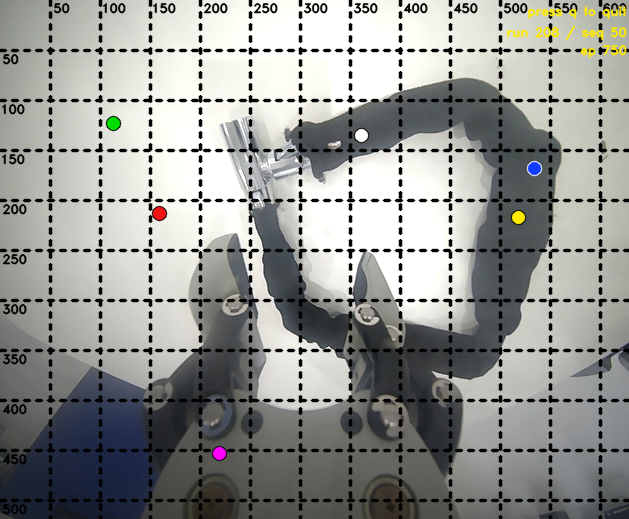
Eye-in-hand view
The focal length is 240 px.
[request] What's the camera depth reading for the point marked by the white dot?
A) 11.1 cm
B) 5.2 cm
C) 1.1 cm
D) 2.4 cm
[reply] A
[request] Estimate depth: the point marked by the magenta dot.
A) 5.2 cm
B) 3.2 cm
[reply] A
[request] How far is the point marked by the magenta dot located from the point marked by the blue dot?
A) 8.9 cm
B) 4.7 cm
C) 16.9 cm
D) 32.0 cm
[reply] C
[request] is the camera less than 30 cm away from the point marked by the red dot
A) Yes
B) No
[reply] A
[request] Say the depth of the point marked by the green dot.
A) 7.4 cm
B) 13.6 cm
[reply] B
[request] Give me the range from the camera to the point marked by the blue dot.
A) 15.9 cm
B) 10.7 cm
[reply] B
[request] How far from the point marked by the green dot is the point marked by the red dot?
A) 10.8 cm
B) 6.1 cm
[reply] B
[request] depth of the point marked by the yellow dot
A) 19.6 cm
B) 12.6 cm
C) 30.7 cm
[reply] B
